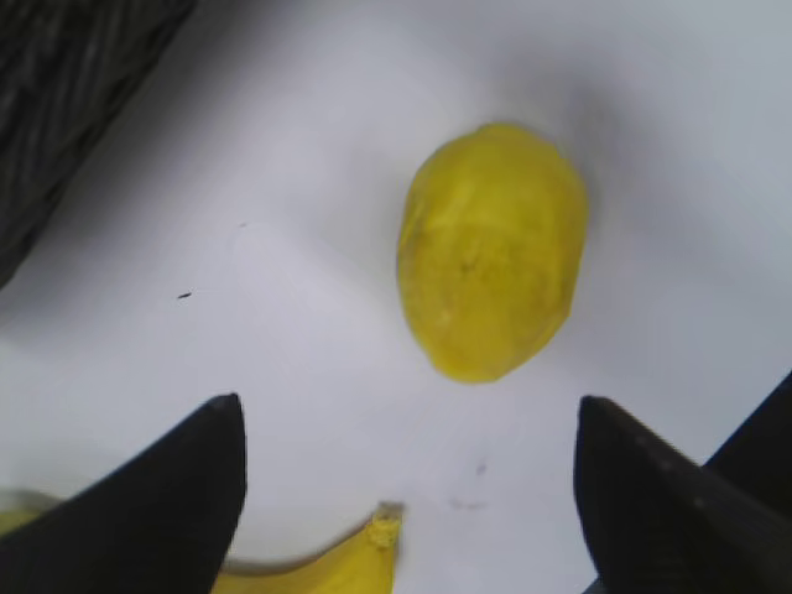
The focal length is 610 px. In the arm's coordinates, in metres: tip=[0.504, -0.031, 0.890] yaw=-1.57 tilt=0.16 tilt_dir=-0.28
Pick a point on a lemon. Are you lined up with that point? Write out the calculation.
Lemon: at (493, 228)
Going straight down, the gripper lands at: (391, 305)
Error right in the image ≈ 0.024 m
Error up in the image ≈ 0.036 m
Image right, in the arm's axes = (cos(yaw), sin(yaw)) = (cos(-1.57), sin(-1.57)) = (0.001, -1.000)
Image up, in the arm's axes = (-sin(yaw), cos(yaw)) = (1.000, 0.001)
Move = error right × image right + error up × image up = 0.024 × (0.001, -1.000) + 0.036 × (1.000, 0.001) = (0.036, -0.024) m
New position = tip + move = (0.504, -0.031) + (0.036, -0.024) = (0.540, -0.055) m
Length of the move = √(0.036² + (-0.024)²) = 0.043 m
Lined up (within 0.02 m)? 0.043 ≥ 0.02, so no
